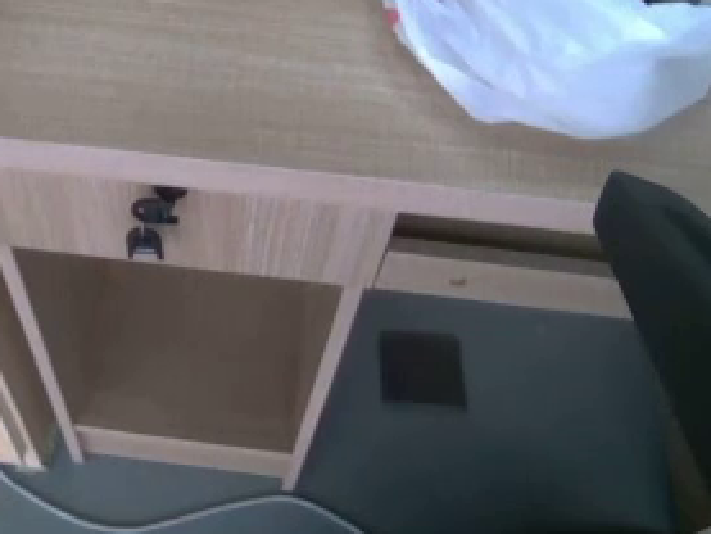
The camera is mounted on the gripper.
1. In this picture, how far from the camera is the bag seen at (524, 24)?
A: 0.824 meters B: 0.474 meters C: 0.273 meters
B
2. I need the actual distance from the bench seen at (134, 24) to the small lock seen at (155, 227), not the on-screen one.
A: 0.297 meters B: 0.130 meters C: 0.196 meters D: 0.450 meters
B
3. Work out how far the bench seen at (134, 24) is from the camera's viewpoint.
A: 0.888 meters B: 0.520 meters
B
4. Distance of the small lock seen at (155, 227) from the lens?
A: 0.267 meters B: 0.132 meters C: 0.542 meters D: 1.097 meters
C
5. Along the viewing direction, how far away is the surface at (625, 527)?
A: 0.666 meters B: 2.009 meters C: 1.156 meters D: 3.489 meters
C
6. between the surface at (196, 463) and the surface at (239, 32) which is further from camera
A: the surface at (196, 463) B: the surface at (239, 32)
A
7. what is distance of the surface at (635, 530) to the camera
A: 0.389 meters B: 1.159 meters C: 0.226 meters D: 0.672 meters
B
